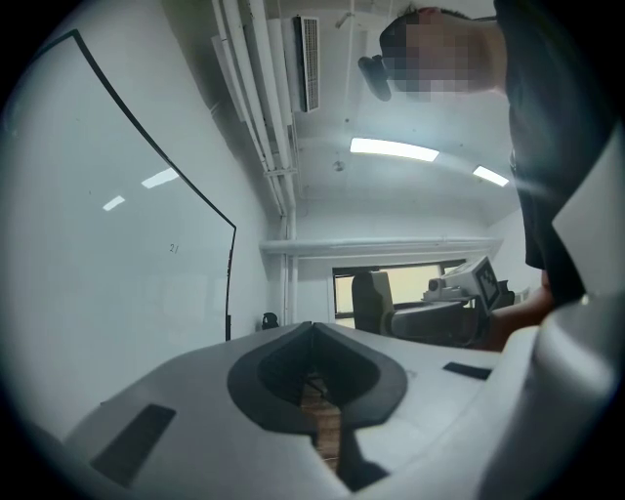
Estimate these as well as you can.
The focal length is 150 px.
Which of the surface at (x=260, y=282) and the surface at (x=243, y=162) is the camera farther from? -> the surface at (x=260, y=282)
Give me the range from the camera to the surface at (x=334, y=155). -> 2.24 metres
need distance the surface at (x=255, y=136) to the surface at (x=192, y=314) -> 1.64 metres
